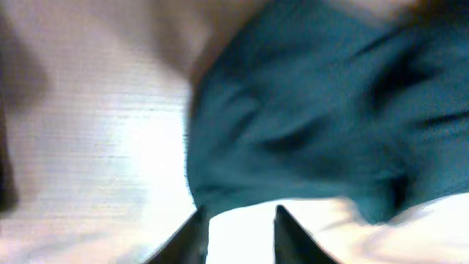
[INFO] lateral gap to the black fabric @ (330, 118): right: 2.4 inches
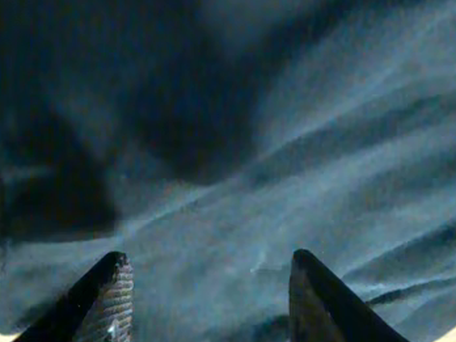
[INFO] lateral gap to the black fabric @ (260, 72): right: 0.6 inches
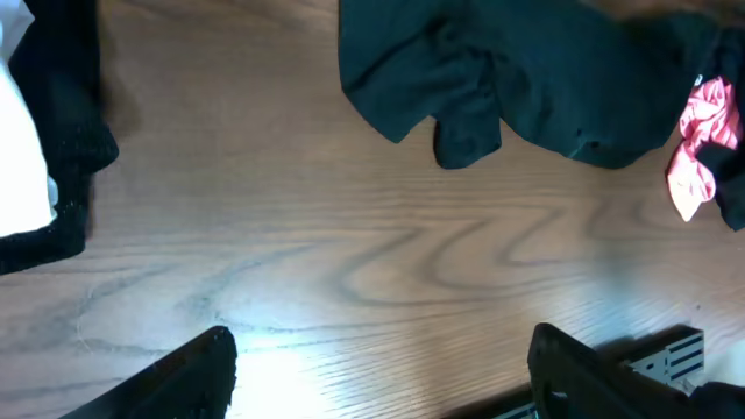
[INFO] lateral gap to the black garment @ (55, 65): left: 6.6 inches
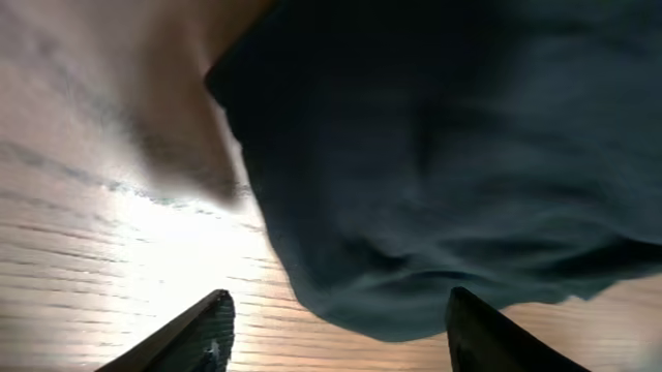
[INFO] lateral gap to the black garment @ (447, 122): right: 1.6 inches
